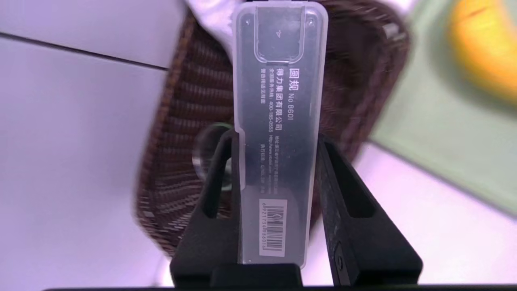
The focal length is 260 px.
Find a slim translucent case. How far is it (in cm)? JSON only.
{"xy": [278, 133], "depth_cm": 14.5}
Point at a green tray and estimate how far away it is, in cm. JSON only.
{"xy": [428, 133], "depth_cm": 23.7}
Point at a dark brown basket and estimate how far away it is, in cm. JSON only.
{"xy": [185, 121], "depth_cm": 30.1}
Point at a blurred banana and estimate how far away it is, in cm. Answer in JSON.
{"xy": [484, 53], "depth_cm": 18.7}
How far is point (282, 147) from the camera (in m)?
0.15
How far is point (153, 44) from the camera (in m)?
0.24
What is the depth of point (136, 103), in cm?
26.1
